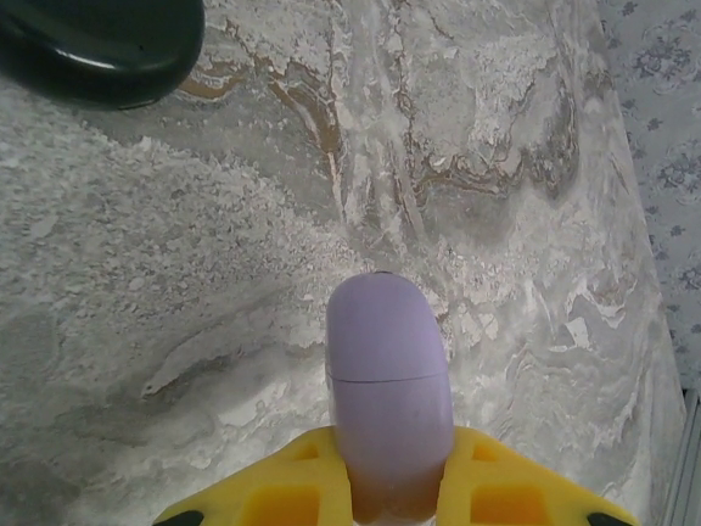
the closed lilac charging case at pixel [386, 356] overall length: 42mm.
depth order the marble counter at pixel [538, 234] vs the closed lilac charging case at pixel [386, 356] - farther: The marble counter.
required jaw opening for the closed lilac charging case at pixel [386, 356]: 19mm.
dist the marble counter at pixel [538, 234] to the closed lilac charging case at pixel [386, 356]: 217mm.
